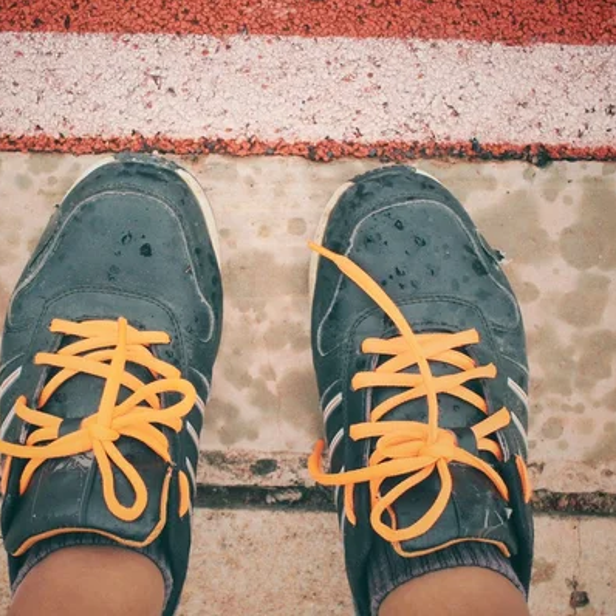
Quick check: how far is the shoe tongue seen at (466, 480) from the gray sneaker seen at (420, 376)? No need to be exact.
5 centimeters
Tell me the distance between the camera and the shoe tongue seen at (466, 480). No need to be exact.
35 centimeters
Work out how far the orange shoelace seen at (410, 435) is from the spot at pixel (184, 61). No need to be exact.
23 centimeters
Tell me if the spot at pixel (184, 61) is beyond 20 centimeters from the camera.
yes
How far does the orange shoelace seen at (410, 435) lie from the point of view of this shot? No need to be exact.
37 centimeters
